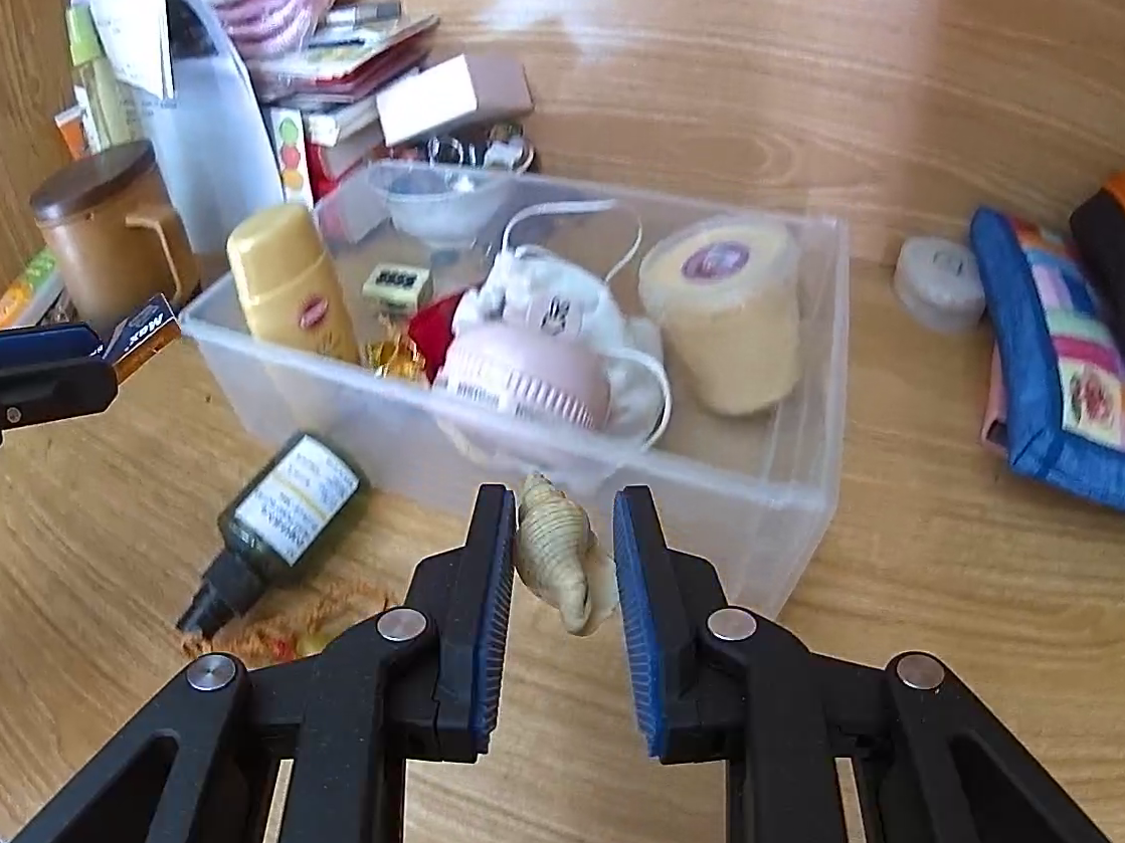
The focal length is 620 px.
How long does the small round container at (720,282) measure from end to end? -> My estimate is 0.086m.
What's the depth of the small round container at (720,282) in this frame? -> Close to 0.232m.
What width must the gripper clear to close on the small round container at (720,282)? -> Maybe 0.059m.
